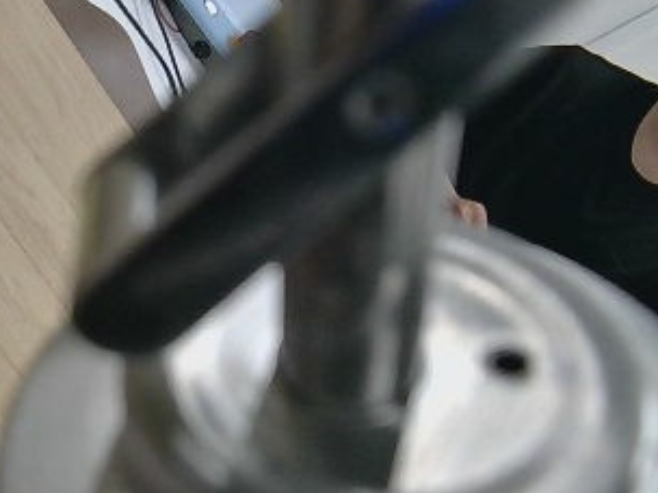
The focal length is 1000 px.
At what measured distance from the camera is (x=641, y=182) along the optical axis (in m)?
1.490

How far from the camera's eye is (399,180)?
94mm

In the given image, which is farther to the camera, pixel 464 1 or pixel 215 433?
pixel 215 433

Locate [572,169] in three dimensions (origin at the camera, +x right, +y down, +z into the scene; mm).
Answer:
(352, -112, 1510)

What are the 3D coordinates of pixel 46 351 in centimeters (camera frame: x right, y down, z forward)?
(-3.8, 1.4, 13.0)

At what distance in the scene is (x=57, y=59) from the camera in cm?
46.2

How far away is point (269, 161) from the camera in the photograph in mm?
92

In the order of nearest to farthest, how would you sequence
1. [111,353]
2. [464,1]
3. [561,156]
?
[464,1] < [111,353] < [561,156]

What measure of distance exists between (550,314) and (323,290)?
0.115ft

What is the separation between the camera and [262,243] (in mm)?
96

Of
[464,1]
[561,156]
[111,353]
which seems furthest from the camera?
[561,156]

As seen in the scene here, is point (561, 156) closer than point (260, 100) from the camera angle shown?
No

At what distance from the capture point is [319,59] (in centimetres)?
8.8

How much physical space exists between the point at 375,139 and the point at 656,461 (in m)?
0.053

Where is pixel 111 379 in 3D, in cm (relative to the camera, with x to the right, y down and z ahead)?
(-2.7, 1.6, 12.1)

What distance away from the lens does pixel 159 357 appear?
111 mm

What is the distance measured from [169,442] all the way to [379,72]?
47 millimetres

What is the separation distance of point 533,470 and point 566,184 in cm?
144.5

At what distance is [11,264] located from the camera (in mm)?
372

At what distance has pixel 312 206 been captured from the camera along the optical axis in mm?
94

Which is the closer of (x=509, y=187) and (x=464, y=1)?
(x=464, y=1)

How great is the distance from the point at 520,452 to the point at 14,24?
15.47 inches
